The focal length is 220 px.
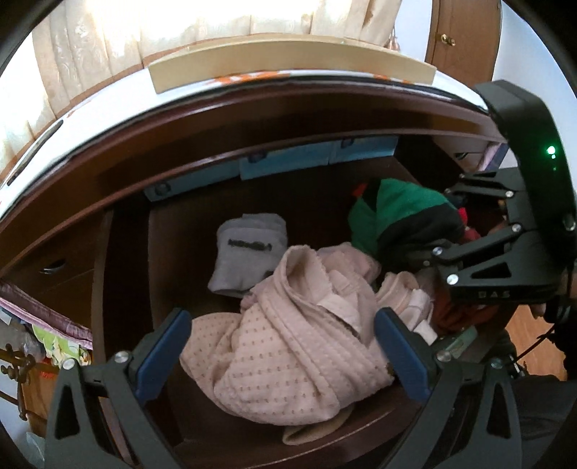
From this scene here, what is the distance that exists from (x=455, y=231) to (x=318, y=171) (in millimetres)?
212

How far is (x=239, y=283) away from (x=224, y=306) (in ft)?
0.102

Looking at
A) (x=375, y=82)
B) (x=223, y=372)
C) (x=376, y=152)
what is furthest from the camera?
(x=376, y=152)

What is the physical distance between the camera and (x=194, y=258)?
21.4cm

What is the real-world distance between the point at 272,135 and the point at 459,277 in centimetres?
15.9

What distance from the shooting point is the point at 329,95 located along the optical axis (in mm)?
132

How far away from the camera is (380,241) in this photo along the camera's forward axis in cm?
14.8

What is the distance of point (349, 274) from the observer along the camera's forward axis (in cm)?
14.1

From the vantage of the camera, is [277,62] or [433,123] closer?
[277,62]

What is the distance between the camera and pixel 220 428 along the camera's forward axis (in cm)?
13.2

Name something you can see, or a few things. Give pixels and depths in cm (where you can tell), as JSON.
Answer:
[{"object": "open dark wooden drawer", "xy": [123, 289], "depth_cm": 15.1}, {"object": "folded grey underwear", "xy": [249, 253], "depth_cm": 18.3}, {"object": "wooden door", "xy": [462, 40]}, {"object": "pink textured garment", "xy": [289, 346], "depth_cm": 10.6}, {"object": "beige board", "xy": [289, 58], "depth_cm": 13.9}]

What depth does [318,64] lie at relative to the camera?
0.147 m

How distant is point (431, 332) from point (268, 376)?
114 mm

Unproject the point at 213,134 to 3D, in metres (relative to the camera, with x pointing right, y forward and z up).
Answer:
(-0.048, 0.135, 0.078)

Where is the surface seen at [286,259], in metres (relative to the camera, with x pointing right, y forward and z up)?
(0.003, 0.134, -0.008)

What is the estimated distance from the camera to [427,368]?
0.056 metres

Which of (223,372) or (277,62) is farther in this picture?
(277,62)

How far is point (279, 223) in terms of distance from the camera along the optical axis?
0.219m
